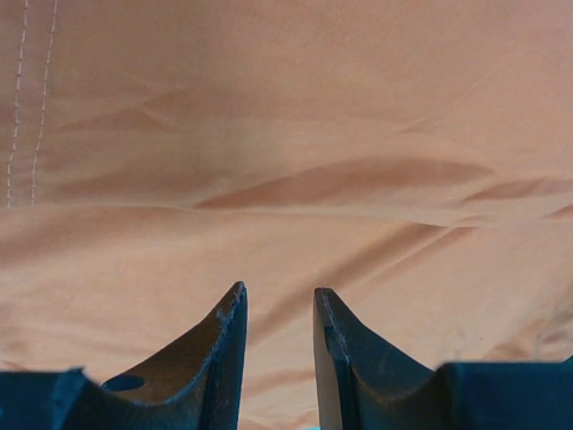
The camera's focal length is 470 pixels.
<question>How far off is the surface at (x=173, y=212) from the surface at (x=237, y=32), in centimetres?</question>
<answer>Roughly 6.4 centimetres in a straight line.</answer>
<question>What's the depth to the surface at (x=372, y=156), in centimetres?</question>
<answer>It's roughly 18.3 centimetres from the lens.</answer>
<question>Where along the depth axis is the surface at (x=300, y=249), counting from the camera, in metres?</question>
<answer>The surface at (x=300, y=249) sits about 0.205 metres away.</answer>
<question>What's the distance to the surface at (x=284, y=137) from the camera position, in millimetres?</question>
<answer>Roughly 159 millimetres.</answer>
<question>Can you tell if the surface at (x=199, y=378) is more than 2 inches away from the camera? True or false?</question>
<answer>true</answer>
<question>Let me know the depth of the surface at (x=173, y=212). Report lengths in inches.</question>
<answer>About 6.4 inches from the camera.</answer>
